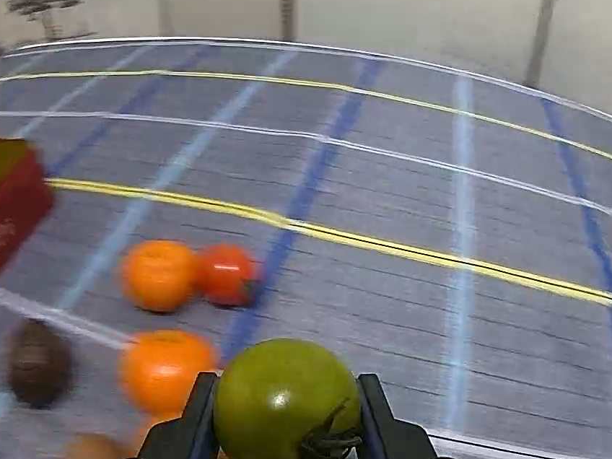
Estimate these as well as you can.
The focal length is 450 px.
To drag the dark brown fruit at (40, 363) away from the small red tomato at (227, 273), should I pull it rightward in the picture?
Answer:
no
Would a person facing the camera see the small red tomato at (227, 273) to the left of the dark brown fruit at (40, 363)?
Answer:
yes
Which of the small red tomato at (227, 273) or the dark brown fruit at (40, 363) leaves more empty space between itself and the top of the image?
Answer:
the dark brown fruit
